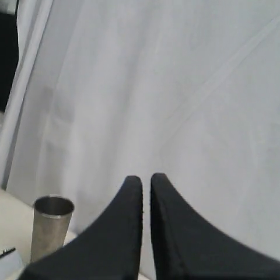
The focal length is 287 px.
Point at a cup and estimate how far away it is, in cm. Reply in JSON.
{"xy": [52, 224], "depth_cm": 62.4}
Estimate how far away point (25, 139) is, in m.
0.791
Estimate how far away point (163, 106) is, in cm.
62.1
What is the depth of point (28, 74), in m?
0.720
